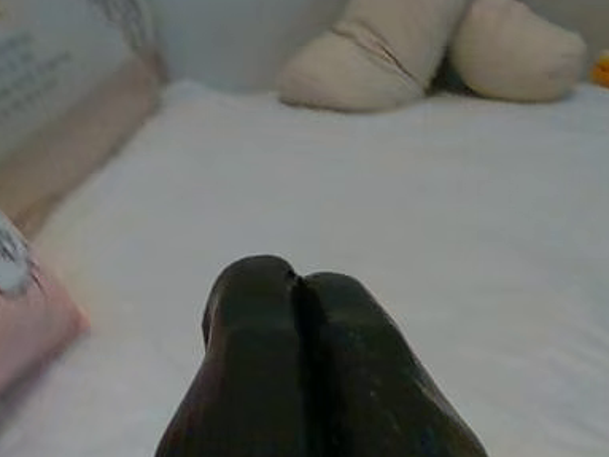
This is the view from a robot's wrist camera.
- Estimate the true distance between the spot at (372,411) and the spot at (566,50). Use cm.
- Looks like 107cm.
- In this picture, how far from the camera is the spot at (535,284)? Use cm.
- The depth is 54cm.
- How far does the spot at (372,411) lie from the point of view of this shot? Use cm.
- The camera is 6cm from the spot at (372,411).
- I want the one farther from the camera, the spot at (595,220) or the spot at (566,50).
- The spot at (566,50) is the farther one.
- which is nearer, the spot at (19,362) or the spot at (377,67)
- The nearer one is the spot at (19,362).
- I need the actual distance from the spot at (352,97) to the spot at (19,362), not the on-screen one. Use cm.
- ~74cm
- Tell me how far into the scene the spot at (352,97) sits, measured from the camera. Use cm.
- Estimated at 101cm.
